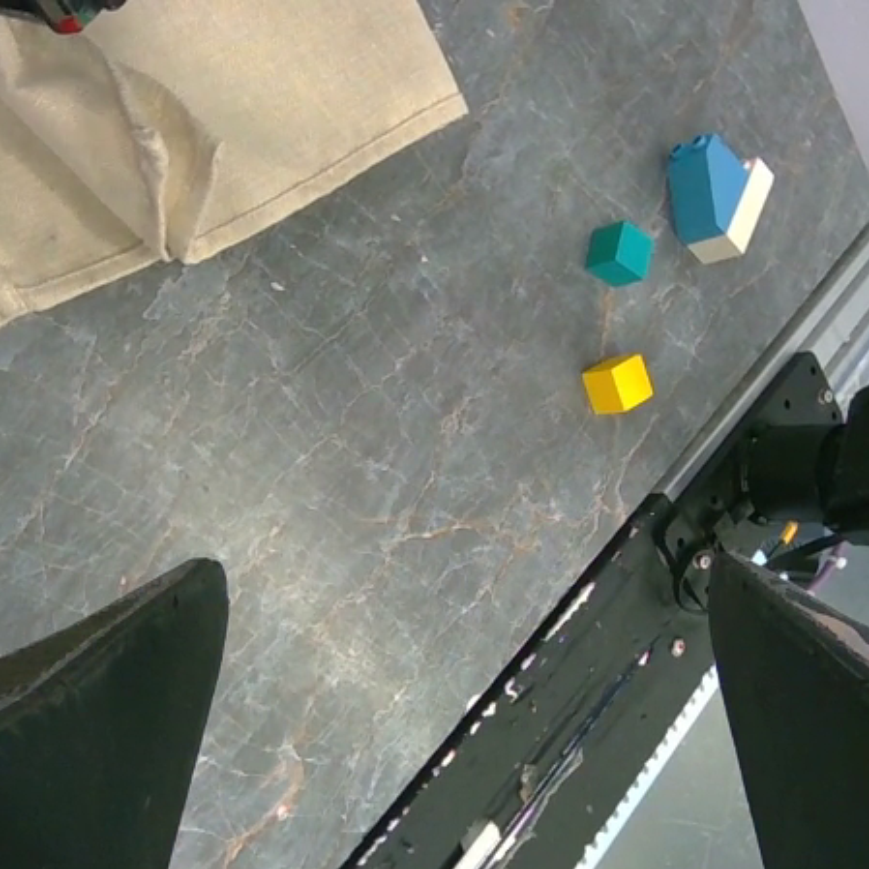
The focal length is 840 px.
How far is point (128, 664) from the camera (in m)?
0.105
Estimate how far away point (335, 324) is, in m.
0.391
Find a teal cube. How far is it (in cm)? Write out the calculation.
Position in the image: (622, 246)
Opposite edges: (611, 285), (627, 223)
Size in pixels = √((627 − 611)² + (285 − 223)²) = 64 px
Actual size ≈ 3.5 cm
Distance from the camera = focal length × actual size / size in pixels = 840 × 3.5 / 64 = 45.9 cm
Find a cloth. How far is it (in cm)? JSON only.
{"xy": [99, 153], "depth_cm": 31.5}
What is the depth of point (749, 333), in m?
0.568
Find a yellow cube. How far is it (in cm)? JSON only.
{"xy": [616, 382], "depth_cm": 46.1}
